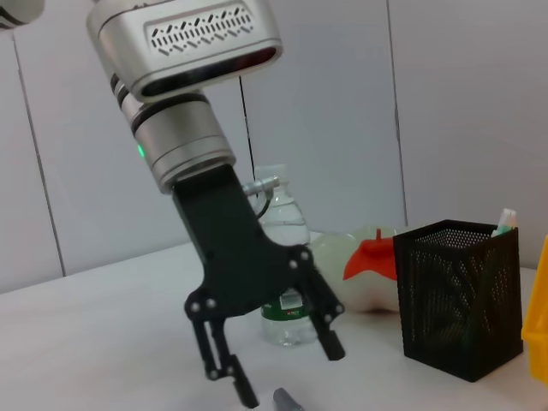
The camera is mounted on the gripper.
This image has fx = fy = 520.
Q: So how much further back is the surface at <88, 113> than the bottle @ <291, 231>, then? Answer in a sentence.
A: Compared with the bottle @ <291, 231>, the surface at <88, 113> is farther from the lens by 0.401m.
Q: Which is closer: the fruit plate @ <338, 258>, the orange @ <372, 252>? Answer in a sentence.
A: The fruit plate @ <338, 258> and the orange @ <372, 252> differ in depth, and the closer of them is the orange.
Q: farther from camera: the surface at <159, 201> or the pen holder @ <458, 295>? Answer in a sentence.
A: In terms of distance to the camera, between the surface at <159, 201> and the pen holder @ <458, 295> the larger belongs to the surface at <159, 201>.
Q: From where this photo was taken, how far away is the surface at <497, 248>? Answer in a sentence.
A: The surface at <497, 248> appears at a camera distance of 0.406m.
